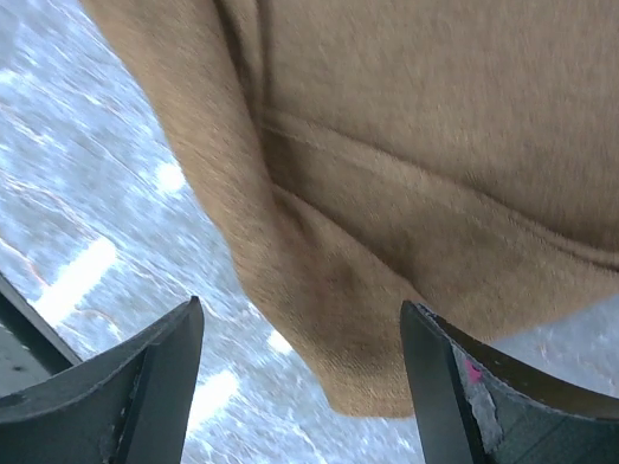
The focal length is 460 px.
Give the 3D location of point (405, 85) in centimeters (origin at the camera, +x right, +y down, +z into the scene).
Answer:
(3.6, -5.5, 17.7)

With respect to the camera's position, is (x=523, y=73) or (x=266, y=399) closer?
(x=523, y=73)

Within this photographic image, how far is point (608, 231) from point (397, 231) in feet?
0.259

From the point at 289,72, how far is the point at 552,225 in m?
0.118

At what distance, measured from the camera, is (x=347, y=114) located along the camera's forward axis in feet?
0.606

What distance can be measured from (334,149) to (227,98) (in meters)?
0.046

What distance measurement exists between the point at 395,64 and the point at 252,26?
0.191 ft

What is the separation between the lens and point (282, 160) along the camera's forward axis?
19.3cm

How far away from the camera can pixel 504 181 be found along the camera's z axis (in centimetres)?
17.8

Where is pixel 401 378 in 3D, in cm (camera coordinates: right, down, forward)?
(3.6, 5.8, 18.0)

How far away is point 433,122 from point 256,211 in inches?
2.98

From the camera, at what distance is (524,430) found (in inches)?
2.57

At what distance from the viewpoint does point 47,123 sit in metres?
0.216

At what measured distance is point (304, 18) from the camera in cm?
17.9

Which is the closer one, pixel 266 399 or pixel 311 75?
pixel 311 75

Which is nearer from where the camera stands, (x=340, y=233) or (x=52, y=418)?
(x=52, y=418)

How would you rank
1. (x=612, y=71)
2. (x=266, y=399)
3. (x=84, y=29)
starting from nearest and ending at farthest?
1. (x=612, y=71)
2. (x=84, y=29)
3. (x=266, y=399)

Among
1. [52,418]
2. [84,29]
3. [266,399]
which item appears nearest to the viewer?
[52,418]

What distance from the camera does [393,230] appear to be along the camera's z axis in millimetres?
190

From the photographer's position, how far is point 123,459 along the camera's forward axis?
83mm

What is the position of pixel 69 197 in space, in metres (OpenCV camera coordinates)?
(-0.116, -0.017, 0.223)

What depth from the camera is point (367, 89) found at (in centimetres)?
18.1

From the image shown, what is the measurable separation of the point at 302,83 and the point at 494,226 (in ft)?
0.309
